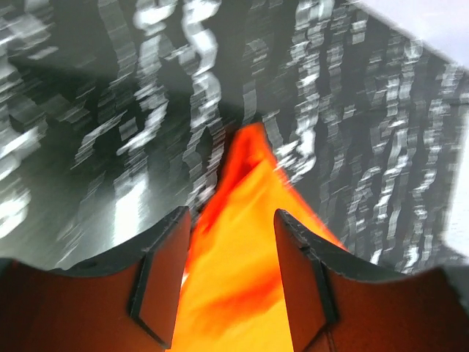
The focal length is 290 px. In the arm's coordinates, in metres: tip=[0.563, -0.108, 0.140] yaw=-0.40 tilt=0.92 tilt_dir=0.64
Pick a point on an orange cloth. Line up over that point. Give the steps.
Orange cloth: at (231, 302)
Spot straight below the gripper: (156, 186)
Offset right in the image ≈ 0.071 m
Offset up in the image ≈ -0.123 m
Image right, in the arm's axes = (cos(yaw), sin(yaw)) = (cos(-0.40), sin(-0.40)) = (0.921, -0.389)
Image up, in the arm's axes = (-sin(yaw), cos(yaw)) = (0.389, 0.921)
Move = offset right · image right + offset up · image up = 0.071 · (0.921, -0.389) + (-0.123) · (0.389, 0.921) = (0.018, -0.141) m
Goal = tip + move = (0.563, -0.108) + (0.018, -0.141) = (0.581, -0.249) m
Distance to move = √(0.018² + (-0.141)²) = 0.142 m
Lined up before moving (within 0.02 m)? 0.142 ≥ 0.02, so no
